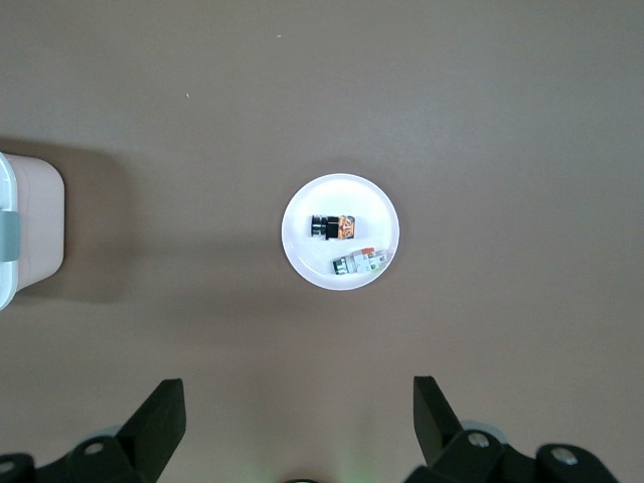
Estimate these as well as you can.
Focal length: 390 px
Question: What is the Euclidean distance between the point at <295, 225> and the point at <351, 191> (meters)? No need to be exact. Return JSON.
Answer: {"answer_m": 0.10}

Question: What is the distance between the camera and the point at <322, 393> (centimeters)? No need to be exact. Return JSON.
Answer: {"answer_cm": 67}

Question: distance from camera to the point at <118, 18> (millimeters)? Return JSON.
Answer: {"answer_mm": 589}

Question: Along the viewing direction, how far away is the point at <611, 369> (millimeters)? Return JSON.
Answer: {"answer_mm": 652}

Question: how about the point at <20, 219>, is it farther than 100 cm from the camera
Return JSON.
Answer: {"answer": false}

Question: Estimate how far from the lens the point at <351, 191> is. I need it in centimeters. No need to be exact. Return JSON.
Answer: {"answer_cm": 61}

